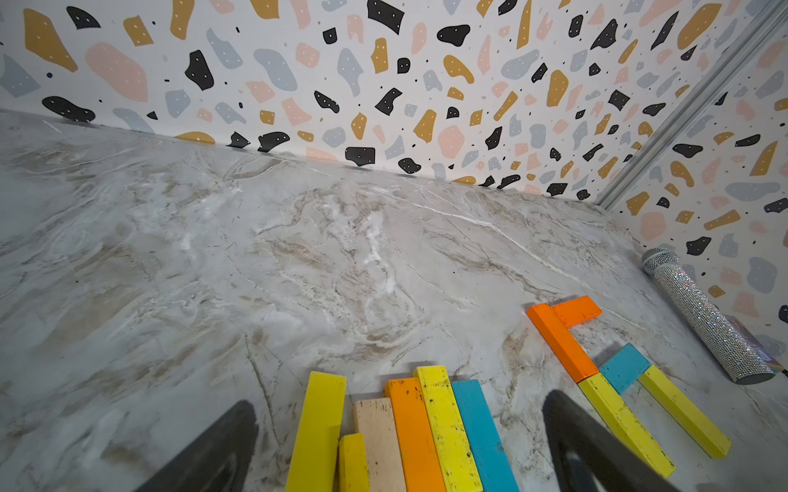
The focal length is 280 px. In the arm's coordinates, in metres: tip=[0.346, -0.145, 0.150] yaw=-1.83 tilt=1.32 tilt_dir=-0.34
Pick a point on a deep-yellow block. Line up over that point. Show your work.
Deep-yellow block: pixel (313, 463)
Where the gripper would land: below the image
Error right in the image ≈ -0.015 m
Error up in the image ≈ 0.011 m
Image right, in the arm's axes = (cos(yaw), sin(yaw)) = (cos(-1.83), sin(-1.83)) = (-0.256, -0.967)
Image up, in the arm's axes = (-sin(yaw), cos(yaw)) = (0.967, -0.256)
Move = error right * image right + error up * image up = -0.015 * (-0.256, -0.967) + 0.011 * (0.967, -0.256) = (0.014, 0.012) m
New position = tip + move = (0.346, -0.145) + (0.014, 0.012) = (0.360, -0.133) m
Length of the move = sqrt(0.014^2 + 0.012^2) = 0.018 m
Lined up already (within 0.02 m)? 0.018 < 0.02, so yes
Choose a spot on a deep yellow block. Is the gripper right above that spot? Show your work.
Deep yellow block: pixel (455, 456)
Where the gripper would land: below the image
Error right in the image ≈ 0.088 m
Error up in the image ≈ 0.022 m
Image right, in the arm's axes = (cos(yaw), sin(yaw)) = (cos(-1.83), sin(-1.83)) = (-0.256, -0.967)
Image up, in the arm's axes = (-sin(yaw), cos(yaw)) = (0.967, -0.256)
Move = error right * image right + error up * image up = 0.088 * (-0.256, -0.967) + 0.022 * (0.967, -0.256) = (-0.001, -0.091) m
New position = tip + move = (0.346, -0.145) + (-0.001, -0.091) = (0.345, -0.236) m
Length of the move = sqrt((-0.001)^2 + (-0.091)^2) = 0.091 m
Lined up (within 0.02 m)? 0.091 >= 0.02, so no
